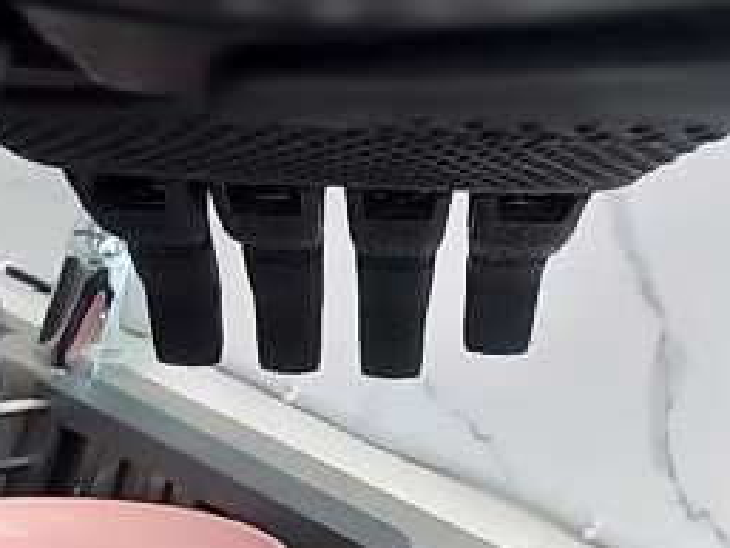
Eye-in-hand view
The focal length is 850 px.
The nearer to the camera, of pixel x=643, y=75 and pixel x=717, y=183, is pixel x=643, y=75.
The nearer to the camera, of pixel x=345, y=168 and pixel x=629, y=120, is pixel x=629, y=120.
The nearer to the camera, of pixel x=126, y=55 and pixel x=646, y=526, is pixel x=126, y=55.
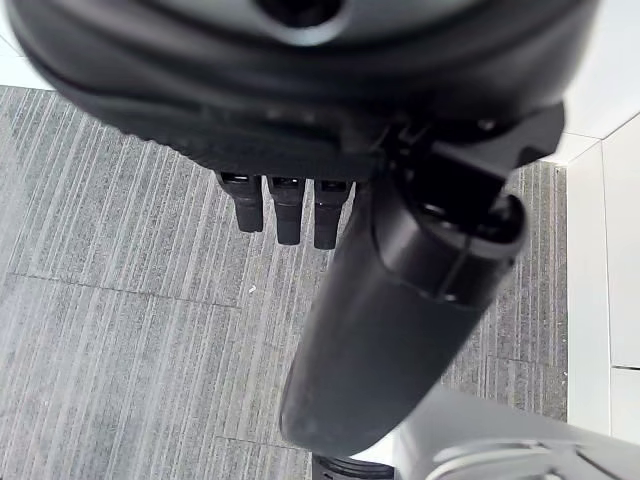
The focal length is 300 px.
The nearer to the camera, of pixel x=170, y=380 and pixel x=388, y=351, is pixel x=388, y=351.
The nearer to the camera, of pixel x=335, y=326 and pixel x=151, y=428, is pixel x=335, y=326.
The nearer to the camera, of pixel x=606, y=229 and pixel x=320, y=164, is pixel x=320, y=164.
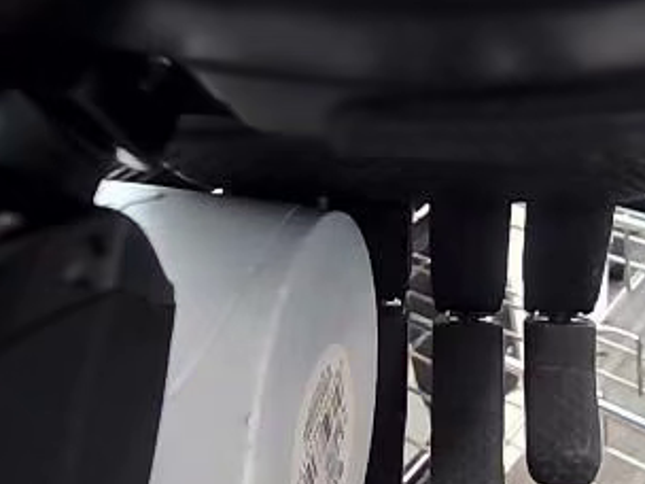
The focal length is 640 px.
The nearer to the camera, of pixel x=149, y=279 and pixel x=170, y=217, is pixel x=149, y=279.
The nearer to the camera, of pixel x=486, y=440 and pixel x=62, y=296, is pixel x=62, y=296.
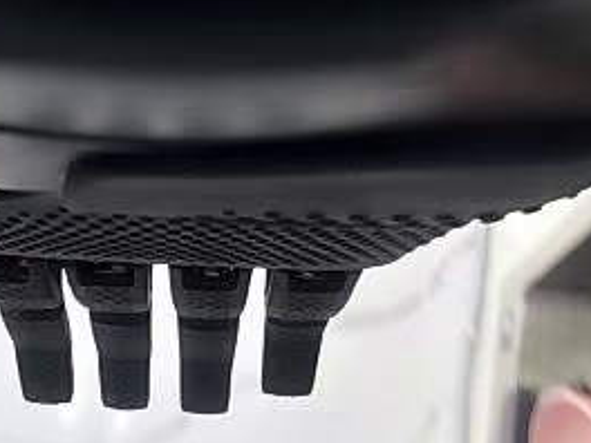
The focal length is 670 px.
The nearer to the camera, of pixel x=148, y=34 and pixel x=477, y=298, is pixel x=148, y=34.
The nearer to the camera, of pixel x=117, y=72 and pixel x=345, y=385, is pixel x=117, y=72.
